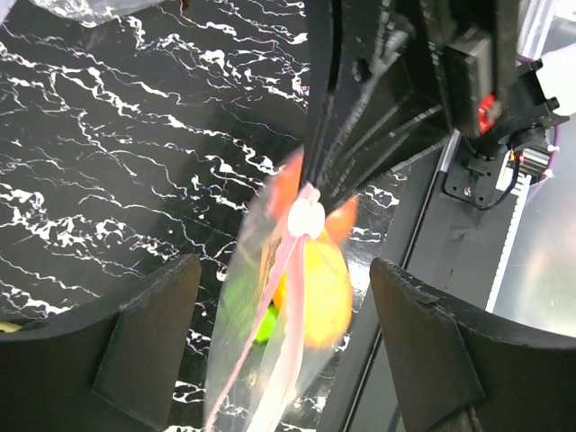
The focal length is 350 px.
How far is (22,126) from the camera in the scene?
53.9cm

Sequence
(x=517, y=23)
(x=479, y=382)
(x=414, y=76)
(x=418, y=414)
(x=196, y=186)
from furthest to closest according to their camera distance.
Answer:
(x=196, y=186) → (x=414, y=76) → (x=517, y=23) → (x=418, y=414) → (x=479, y=382)

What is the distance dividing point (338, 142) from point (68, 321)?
11.2cm

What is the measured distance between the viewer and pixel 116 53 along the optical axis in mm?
561

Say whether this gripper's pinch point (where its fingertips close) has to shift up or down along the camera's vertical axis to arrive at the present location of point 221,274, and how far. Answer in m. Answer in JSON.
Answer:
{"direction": "down", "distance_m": 0.058}

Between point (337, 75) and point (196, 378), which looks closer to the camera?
point (337, 75)

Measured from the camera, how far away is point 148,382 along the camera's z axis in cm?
9.7

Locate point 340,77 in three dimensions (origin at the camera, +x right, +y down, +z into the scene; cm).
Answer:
(2.0, -5.4, 13.4)

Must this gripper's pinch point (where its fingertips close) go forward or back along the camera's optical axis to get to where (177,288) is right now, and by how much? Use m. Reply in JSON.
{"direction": "back", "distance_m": 0.029}

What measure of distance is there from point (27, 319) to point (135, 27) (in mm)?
475

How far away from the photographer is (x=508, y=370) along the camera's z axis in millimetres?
56

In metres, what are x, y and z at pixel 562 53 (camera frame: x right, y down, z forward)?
(0.282, -0.172, 0.360)

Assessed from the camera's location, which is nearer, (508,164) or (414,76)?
(414,76)

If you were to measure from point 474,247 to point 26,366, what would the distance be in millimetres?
535

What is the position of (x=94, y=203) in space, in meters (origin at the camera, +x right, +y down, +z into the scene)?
(-0.287, -0.023, 0.514)

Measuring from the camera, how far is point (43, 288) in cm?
49.2

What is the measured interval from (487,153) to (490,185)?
0.05m

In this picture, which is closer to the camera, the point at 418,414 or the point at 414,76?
the point at 418,414

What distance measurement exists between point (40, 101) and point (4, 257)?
0.25m

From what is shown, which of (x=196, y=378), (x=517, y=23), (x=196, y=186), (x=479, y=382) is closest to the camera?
(x=479, y=382)

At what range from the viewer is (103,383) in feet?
0.24

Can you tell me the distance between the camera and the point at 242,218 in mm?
507

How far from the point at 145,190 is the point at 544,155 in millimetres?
593

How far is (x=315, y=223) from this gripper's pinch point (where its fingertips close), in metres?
0.03

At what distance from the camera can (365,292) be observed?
0.49 meters

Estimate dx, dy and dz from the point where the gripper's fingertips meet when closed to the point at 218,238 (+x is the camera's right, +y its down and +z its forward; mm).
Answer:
(-100, 8, 354)

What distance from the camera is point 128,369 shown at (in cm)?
8.5
